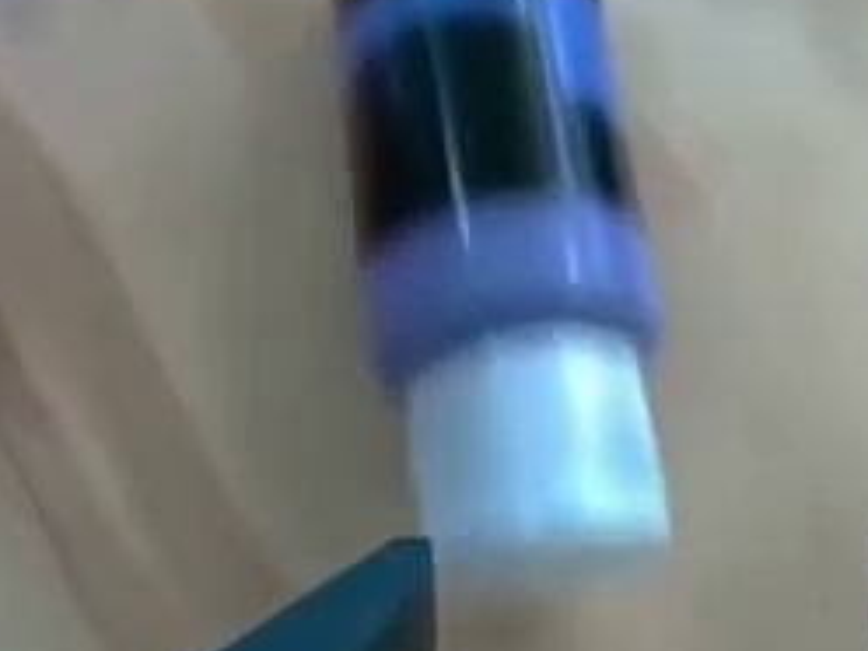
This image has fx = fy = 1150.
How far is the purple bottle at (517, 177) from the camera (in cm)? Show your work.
Physical size ≈ 3.0 cm
Edges: (355, 194), (627, 167)
Size in the image = √((627 - 355)² + (194 - 167)²) = 273 px
Depth = focal length · physical size / size in the image = 1150 · 3.0 / 273 = 12.6 cm
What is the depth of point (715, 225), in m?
0.157
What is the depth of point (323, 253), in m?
0.149
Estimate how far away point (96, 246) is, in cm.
14.7
